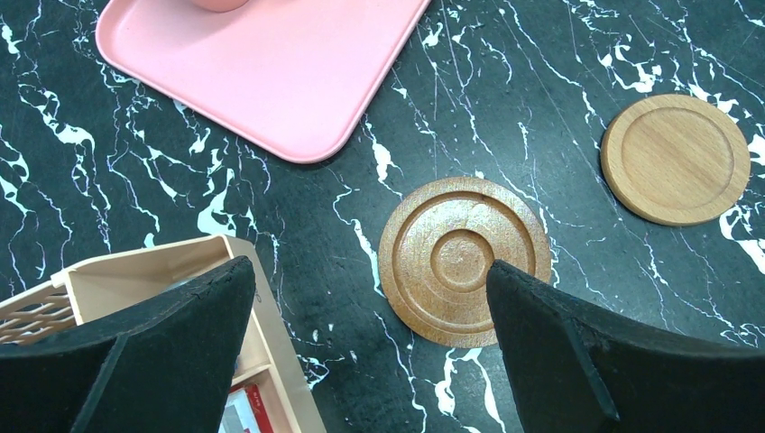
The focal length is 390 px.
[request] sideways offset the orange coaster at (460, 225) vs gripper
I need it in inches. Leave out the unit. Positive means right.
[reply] 2.3
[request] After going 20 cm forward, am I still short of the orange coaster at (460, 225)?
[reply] no
